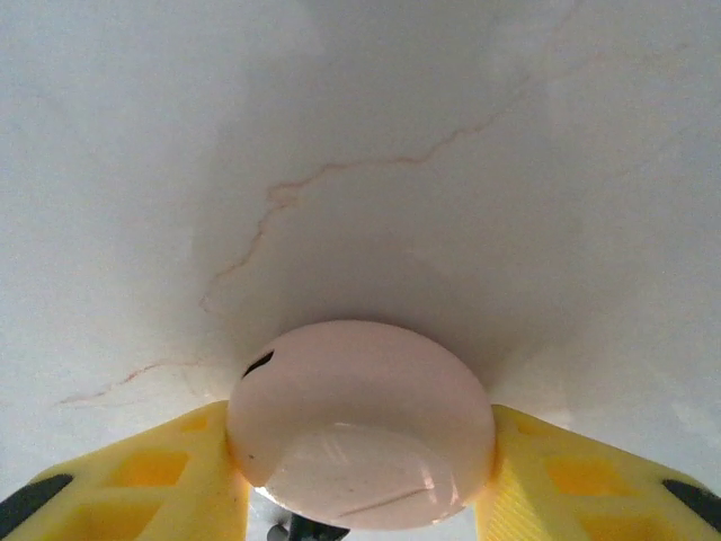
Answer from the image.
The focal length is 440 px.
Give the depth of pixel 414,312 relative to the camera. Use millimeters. Around 79 millimeters.
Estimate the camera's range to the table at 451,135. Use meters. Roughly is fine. It's roughly 0.06 meters from the lens.
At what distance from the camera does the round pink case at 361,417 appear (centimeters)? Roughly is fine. Around 7 centimeters.
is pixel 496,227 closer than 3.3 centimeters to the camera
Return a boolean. False
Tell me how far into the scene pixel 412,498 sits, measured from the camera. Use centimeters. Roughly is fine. 8 centimeters, roughly.
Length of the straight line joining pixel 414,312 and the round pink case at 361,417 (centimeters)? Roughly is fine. That's roughly 2 centimeters.
